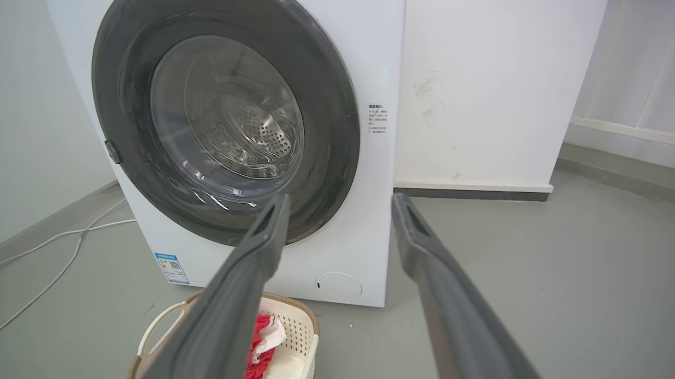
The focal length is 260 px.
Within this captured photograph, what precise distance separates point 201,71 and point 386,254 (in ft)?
1.637

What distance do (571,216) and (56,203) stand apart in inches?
79.45

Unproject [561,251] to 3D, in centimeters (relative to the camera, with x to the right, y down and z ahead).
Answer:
(71.6, 19.8, 80.1)

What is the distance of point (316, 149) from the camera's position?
0.432m

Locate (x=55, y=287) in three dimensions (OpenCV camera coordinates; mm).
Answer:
(-877, 311, 790)

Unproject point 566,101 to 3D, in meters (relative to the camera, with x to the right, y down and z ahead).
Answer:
(0.778, -0.295, 0.850)

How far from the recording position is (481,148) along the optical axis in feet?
3.219

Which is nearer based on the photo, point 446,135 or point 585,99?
point 446,135

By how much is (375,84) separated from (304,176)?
193 millimetres

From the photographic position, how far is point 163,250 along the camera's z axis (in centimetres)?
67.2

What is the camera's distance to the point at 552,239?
84.9cm

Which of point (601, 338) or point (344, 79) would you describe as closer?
point (344, 79)

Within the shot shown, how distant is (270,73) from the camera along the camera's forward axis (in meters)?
0.437

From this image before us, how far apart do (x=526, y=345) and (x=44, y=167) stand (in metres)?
1.667

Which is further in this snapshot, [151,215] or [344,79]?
[151,215]

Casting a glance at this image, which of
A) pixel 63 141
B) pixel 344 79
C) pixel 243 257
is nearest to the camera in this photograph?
pixel 243 257

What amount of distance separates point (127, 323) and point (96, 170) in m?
0.894

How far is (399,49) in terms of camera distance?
363 mm

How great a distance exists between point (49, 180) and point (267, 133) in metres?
1.115

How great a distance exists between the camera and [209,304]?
0.067 m

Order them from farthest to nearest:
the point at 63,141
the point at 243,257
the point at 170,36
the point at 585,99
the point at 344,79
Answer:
the point at 585,99, the point at 63,141, the point at 170,36, the point at 344,79, the point at 243,257

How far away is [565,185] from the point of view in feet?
3.724

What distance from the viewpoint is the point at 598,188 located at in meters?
1.095
